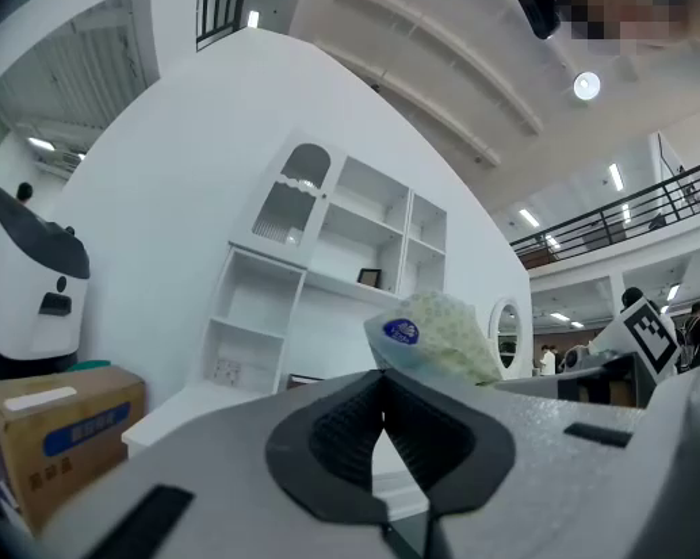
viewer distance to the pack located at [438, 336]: 0.128 m
